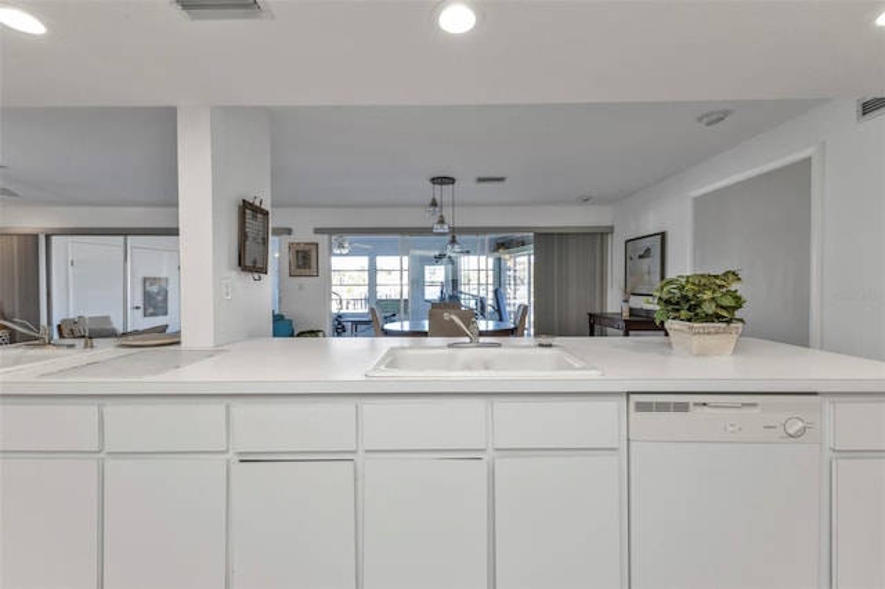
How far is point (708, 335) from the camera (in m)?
1.513
